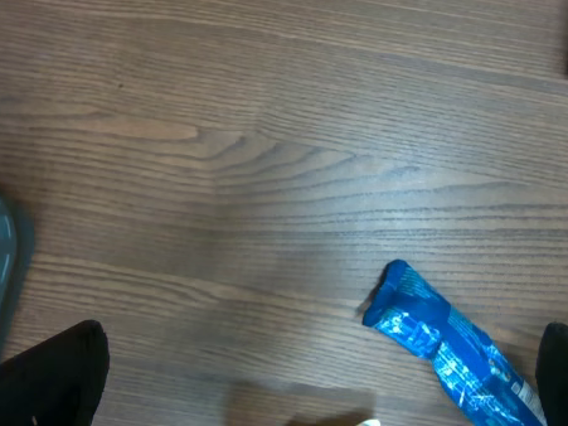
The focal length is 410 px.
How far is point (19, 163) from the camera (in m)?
0.332
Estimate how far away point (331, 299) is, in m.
0.337
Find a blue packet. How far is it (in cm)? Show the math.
Location: (409, 313)
Edges: (438, 377), (480, 330)
Apparent span = sqrt((480 - 438)**2 + (377 - 330)**2) = 63 px
Actual span ~ 4.9 cm
Distance = focal length * actual span / apparent span = 410 * 4.9 / 63 = 31.9 cm
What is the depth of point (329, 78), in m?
0.347
